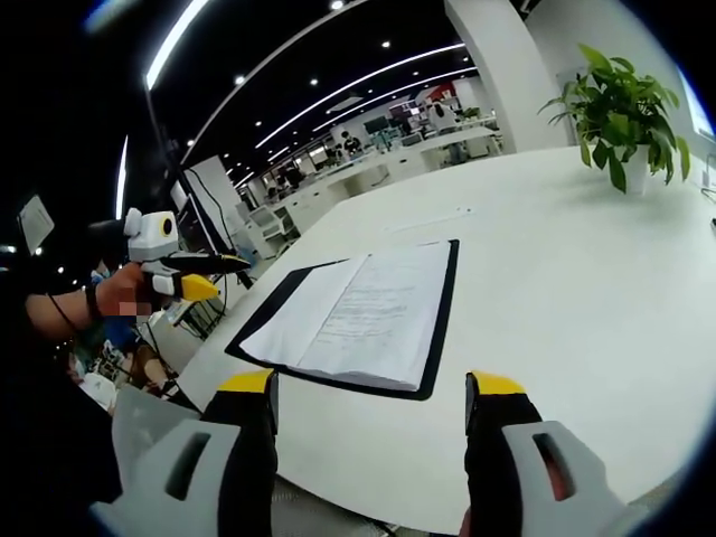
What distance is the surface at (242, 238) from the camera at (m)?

Approx. 3.85 m

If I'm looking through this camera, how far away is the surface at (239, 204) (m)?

Approx. 3.52 m

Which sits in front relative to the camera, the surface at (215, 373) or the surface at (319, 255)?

The surface at (215, 373)

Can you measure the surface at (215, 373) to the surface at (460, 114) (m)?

Approx. 6.03 m

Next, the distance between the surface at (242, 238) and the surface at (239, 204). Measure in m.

Approx. 0.66 m

